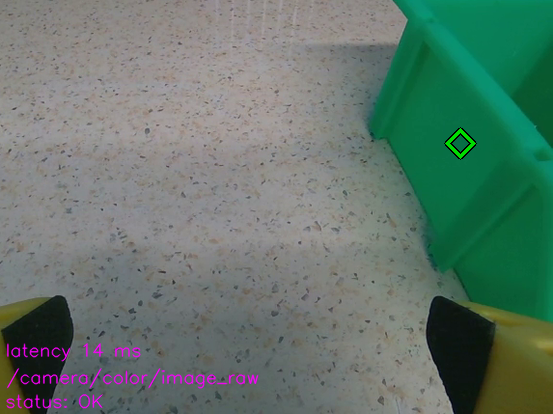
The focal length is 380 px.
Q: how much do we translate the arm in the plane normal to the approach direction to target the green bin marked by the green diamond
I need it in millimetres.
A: Centering the claw on the green bin marked by the green diamond means moving it 93 mm right and 13 mm up.
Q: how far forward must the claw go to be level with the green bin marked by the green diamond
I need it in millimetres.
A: Along the tool axis, the green bin marked by the green diamond sits beyond the tool tip by 90 mm.
